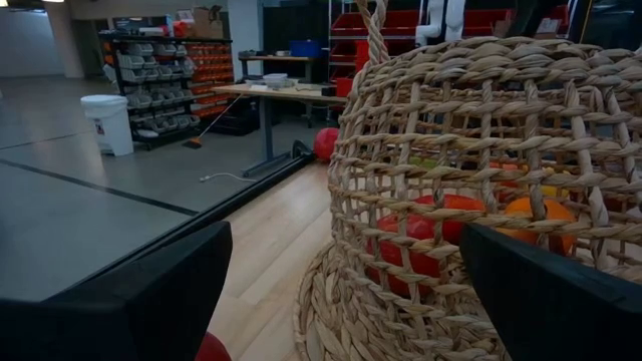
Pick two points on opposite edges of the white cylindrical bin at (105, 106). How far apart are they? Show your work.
True span ≈ 51.1 cm
Edges: (103, 95), (111, 152)
Span in the image = sqrt((111 - 103)^2 + (152 - 95)^2) = 58 px
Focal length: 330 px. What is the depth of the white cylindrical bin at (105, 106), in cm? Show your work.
Depth = focal length * true span / span in the image = 330 * 51.1 / 58 = 290.7 cm
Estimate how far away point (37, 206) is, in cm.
215.6
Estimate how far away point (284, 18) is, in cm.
386.4
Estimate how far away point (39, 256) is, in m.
1.680
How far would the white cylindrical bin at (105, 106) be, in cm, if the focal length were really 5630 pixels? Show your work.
Depth = focal length * true span / span in the image = 5630 * 51.1 / 58 = 4960.2 cm
